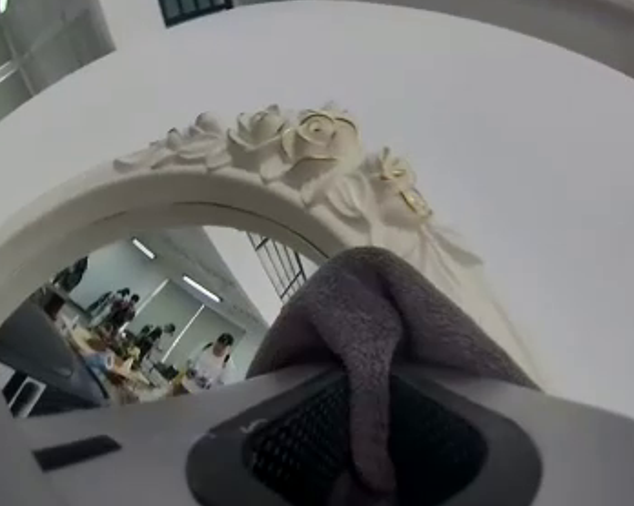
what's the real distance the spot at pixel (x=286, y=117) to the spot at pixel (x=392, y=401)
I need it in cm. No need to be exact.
18
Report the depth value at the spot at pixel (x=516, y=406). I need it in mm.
60
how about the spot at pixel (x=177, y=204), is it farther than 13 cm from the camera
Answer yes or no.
yes
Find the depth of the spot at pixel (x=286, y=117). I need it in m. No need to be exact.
0.18
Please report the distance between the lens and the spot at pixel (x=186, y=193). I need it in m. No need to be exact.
0.22
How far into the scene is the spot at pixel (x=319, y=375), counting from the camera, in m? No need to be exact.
0.09
